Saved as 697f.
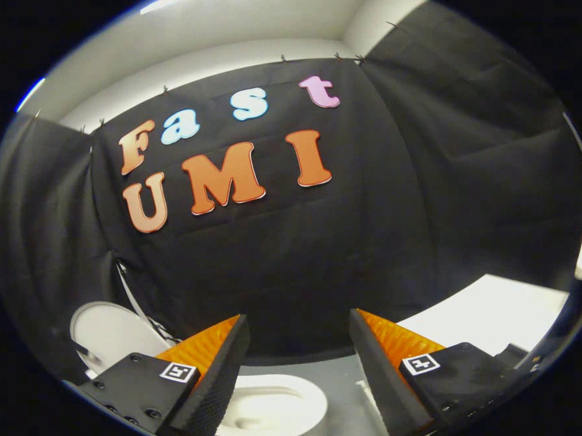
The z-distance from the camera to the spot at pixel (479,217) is sixty-six centimetres.
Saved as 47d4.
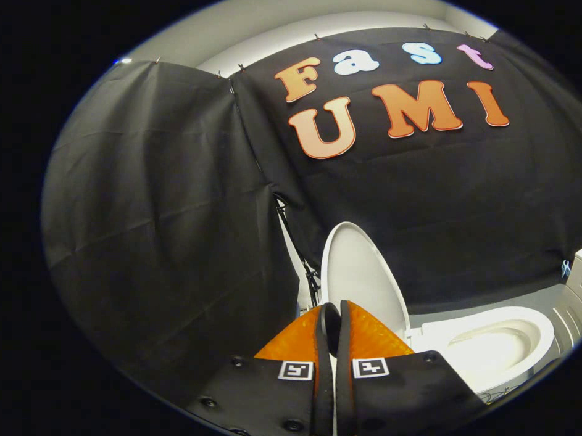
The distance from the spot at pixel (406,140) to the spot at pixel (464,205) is forty-three centimetres.
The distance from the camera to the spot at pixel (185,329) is fifty-seven centimetres.
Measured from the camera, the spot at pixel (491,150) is fifty-two centimetres away.
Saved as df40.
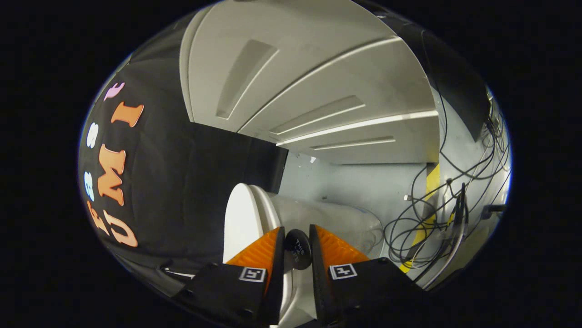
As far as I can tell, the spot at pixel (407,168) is thirty-four centimetres from the camera.
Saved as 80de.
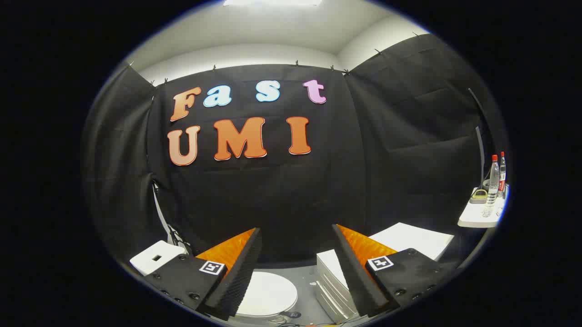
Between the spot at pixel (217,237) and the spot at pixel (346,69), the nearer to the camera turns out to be the spot at pixel (217,237).
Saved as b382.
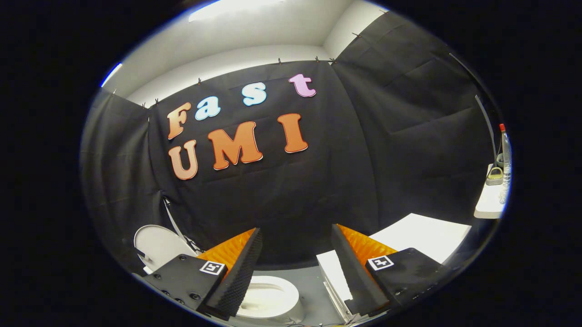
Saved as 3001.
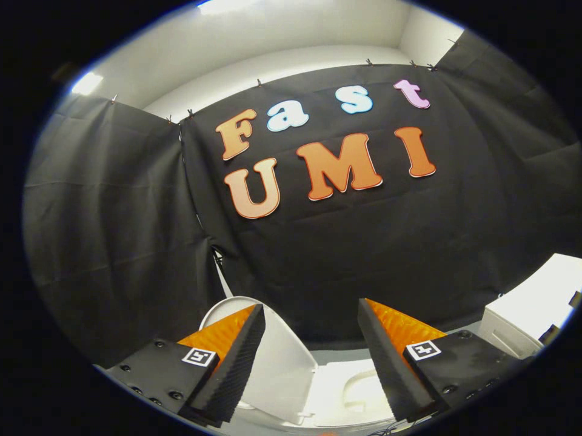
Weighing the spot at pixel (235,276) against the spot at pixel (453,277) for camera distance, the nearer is the spot at pixel (453,277).
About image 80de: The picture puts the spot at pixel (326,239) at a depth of one hundred five centimetres.
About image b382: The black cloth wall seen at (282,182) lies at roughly ninety-eight centimetres from the camera.
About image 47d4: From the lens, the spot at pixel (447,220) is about seventy-one centimetres away.
